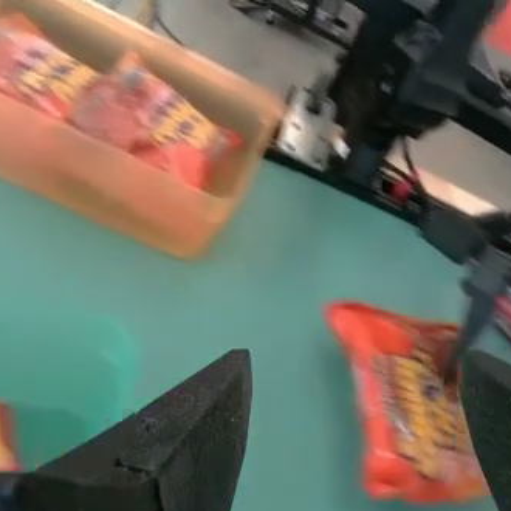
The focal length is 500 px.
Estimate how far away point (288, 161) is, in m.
0.50
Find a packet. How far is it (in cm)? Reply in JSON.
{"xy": [420, 457], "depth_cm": 28.7}
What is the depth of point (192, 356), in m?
0.31
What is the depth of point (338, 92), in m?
0.54
